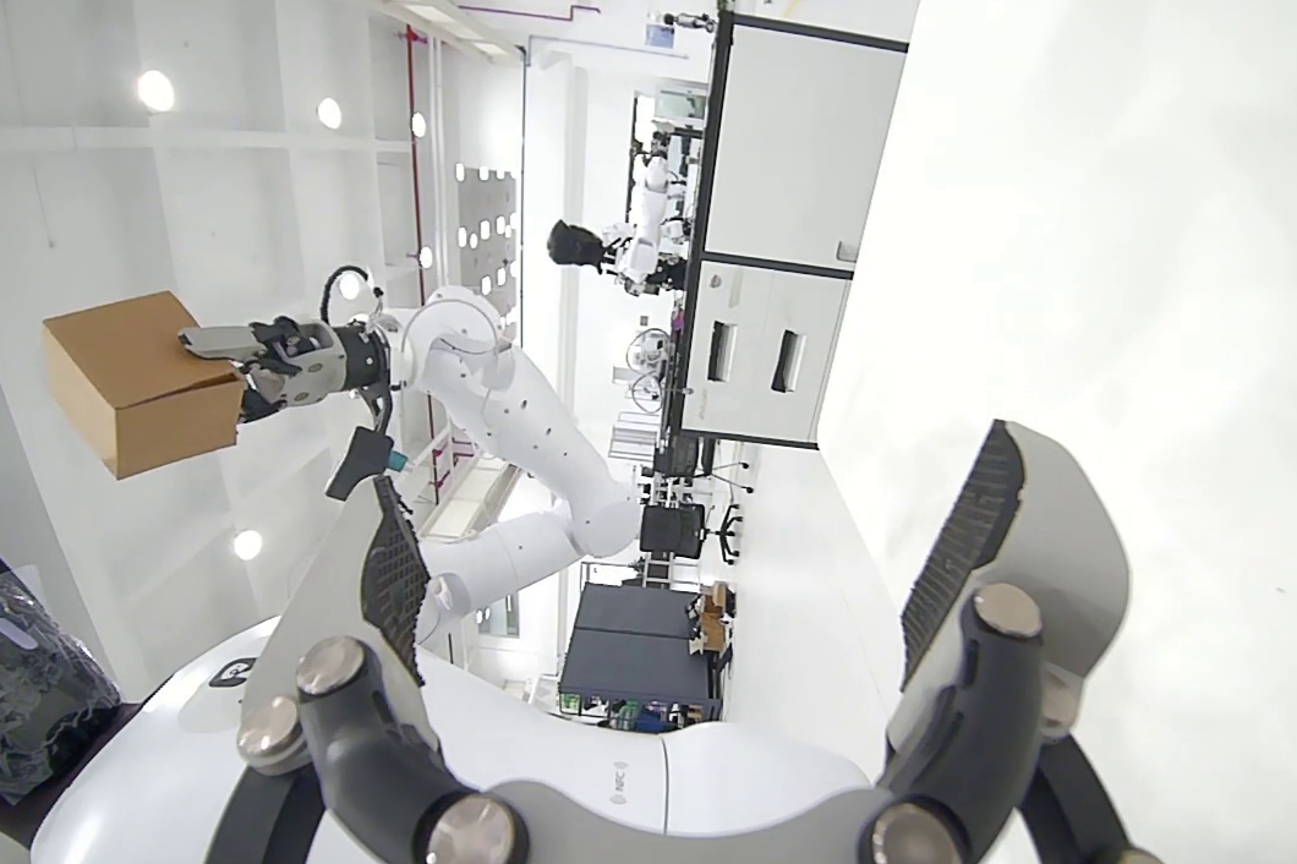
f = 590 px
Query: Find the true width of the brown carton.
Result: about 9.4 centimeters
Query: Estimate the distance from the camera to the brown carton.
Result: about 35.7 centimeters
